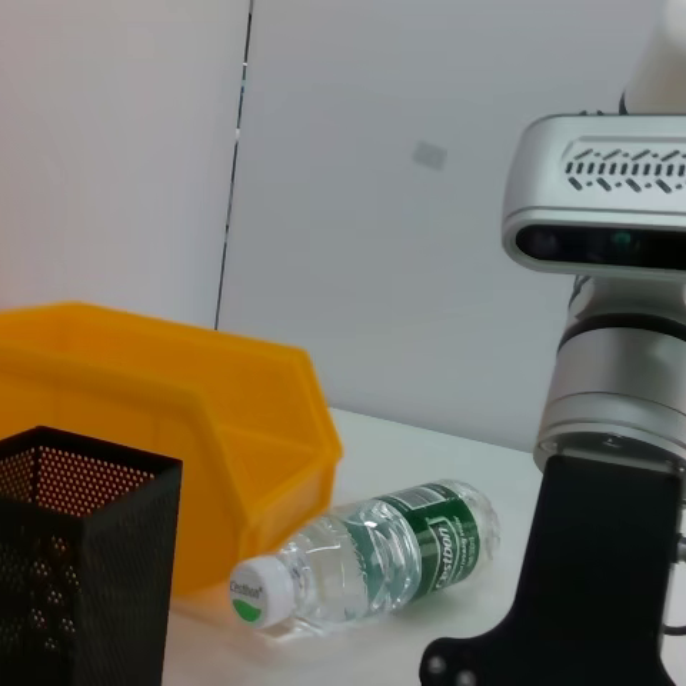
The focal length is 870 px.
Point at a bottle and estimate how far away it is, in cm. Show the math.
Position in the image: (362, 556)
Opposite edges: (348, 505), (378, 615)
Span in pixels = √((378 - 348)² + (615 - 505)²) = 114 px
Real span ≈ 5.8 cm
Depth = focal length · real span / span in pixels = 870 · 5.8 / 114 = 44.3 cm
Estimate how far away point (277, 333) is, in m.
0.912
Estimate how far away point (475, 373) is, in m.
0.849
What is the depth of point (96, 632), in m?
0.318
